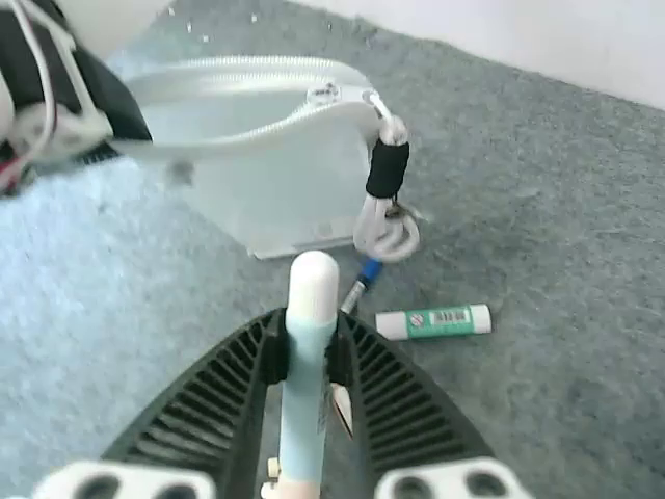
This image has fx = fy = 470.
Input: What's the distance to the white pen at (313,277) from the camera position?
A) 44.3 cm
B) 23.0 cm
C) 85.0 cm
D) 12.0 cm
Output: D) 12.0 cm
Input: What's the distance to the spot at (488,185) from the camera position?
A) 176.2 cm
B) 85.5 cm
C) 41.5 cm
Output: C) 41.5 cm
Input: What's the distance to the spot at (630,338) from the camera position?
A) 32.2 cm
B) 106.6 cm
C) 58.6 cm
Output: A) 32.2 cm
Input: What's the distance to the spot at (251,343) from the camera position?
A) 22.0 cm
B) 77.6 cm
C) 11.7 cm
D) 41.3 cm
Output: C) 11.7 cm
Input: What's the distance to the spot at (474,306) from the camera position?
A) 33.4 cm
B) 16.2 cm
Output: A) 33.4 cm
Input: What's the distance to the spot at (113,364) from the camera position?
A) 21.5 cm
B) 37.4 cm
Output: B) 37.4 cm
